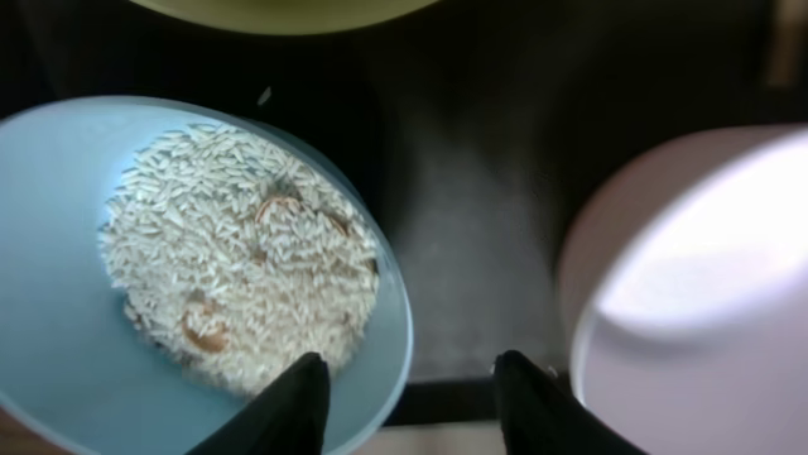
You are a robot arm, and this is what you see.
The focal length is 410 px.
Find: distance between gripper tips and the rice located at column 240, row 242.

Right now, the rice located at column 240, row 242 is 7.1 centimetres from the gripper tips.

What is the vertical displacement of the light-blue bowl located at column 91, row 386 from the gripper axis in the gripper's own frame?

Aligning the fingers with the light-blue bowl located at column 91, row 386, as seen in the wrist camera, takes a vertical move of 3.0 centimetres down.

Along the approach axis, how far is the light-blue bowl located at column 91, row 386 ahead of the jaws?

The remaining forward travel before the fingers are even with the light-blue bowl located at column 91, row 386 is 2.3 centimetres.

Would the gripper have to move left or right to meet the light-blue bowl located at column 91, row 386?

The side of the gripper that the light-blue bowl located at column 91, row 386 is on is the left.

